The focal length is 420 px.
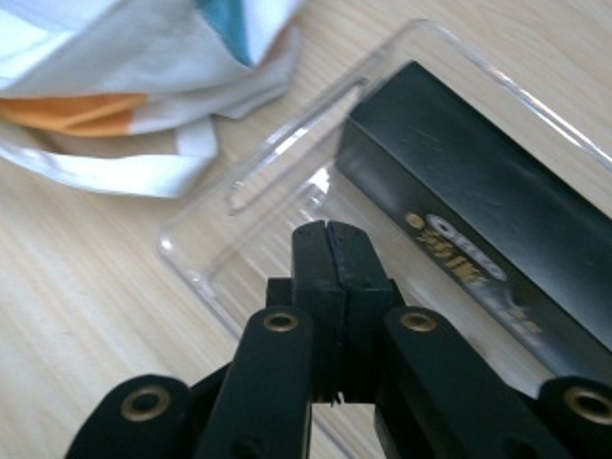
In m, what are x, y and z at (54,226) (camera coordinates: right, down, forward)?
(-0.141, -0.002, 0.226)

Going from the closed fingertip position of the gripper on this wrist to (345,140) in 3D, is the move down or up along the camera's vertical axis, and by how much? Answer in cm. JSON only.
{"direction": "up", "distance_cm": 5.1}

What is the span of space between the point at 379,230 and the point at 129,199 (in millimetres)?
144

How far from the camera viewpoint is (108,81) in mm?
195

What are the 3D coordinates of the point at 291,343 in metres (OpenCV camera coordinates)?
(-0.002, 0.018, 0.066)

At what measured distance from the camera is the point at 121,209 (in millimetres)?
232

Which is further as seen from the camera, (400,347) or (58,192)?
(58,192)

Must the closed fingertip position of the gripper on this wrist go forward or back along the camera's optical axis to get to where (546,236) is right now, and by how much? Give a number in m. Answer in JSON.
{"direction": "forward", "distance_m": 0.064}

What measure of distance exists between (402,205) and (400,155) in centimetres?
3.4

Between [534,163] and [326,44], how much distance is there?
0.157 m

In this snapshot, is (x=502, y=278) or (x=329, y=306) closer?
(x=329, y=306)

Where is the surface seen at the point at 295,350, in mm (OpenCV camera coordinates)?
(-2, 19, 65)

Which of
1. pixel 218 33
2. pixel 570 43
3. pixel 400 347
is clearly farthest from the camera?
pixel 570 43

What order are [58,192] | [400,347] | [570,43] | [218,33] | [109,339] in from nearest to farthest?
[400,347]
[218,33]
[109,339]
[58,192]
[570,43]

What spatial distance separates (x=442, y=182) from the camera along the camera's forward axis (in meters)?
0.181

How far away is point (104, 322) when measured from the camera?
21.2 centimetres

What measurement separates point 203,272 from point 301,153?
90 mm

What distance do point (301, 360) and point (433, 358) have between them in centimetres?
2.0

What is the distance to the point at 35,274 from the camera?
0.713ft

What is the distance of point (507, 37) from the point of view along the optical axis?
11.37 inches

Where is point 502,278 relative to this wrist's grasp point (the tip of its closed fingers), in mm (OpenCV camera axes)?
(83, 15, 75)

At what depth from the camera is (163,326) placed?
0.213 m

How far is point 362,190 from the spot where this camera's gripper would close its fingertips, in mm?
132

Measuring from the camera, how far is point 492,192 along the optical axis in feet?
0.594

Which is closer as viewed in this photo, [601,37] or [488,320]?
[488,320]

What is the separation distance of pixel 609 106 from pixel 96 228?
327 millimetres

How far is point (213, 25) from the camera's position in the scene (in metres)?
0.181
